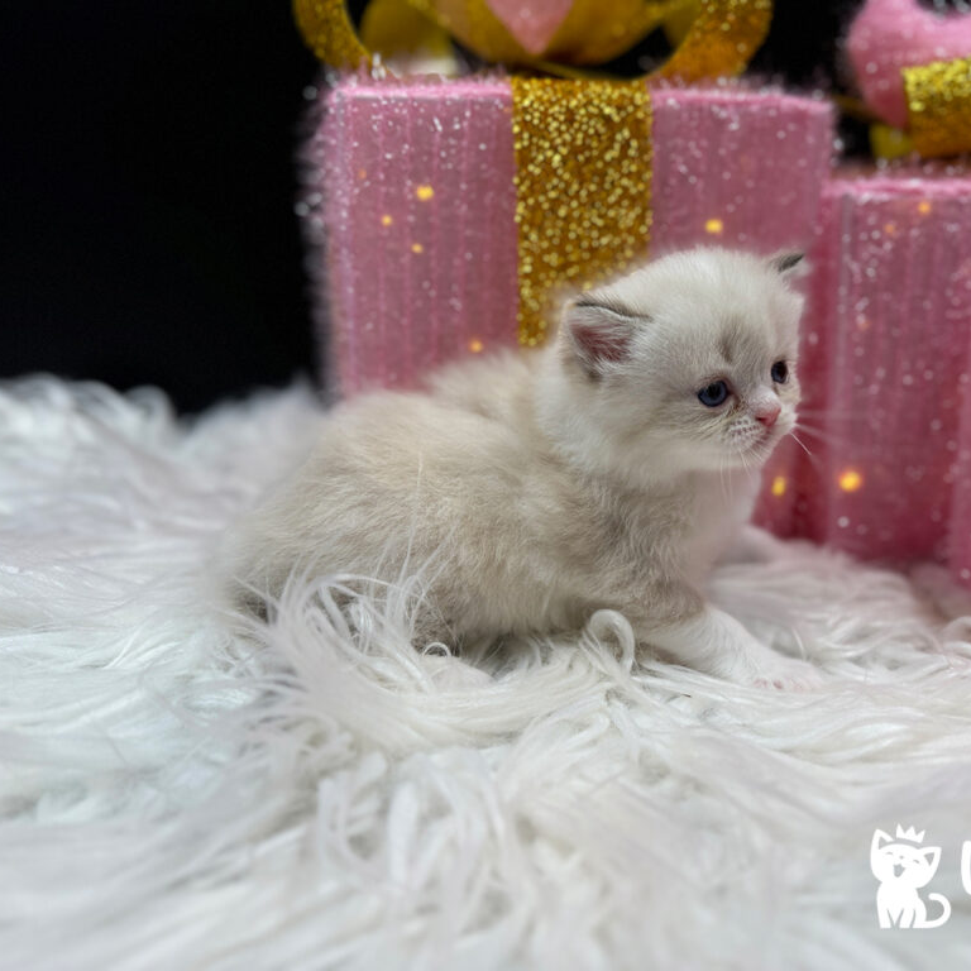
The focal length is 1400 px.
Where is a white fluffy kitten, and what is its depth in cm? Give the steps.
Location: (569, 473)
Endpoints: (243, 587), (797, 390)
Size in the image = √((797 - 243)² + (587 - 390)²) = 588 px
Actual size ≈ 16.7 cm
Distance from the camera = focal length · actual size / size in the image = 1400 · 16.7 / 588 = 39.8 cm
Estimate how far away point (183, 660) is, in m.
0.382
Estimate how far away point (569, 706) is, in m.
0.369
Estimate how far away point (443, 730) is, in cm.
35.5
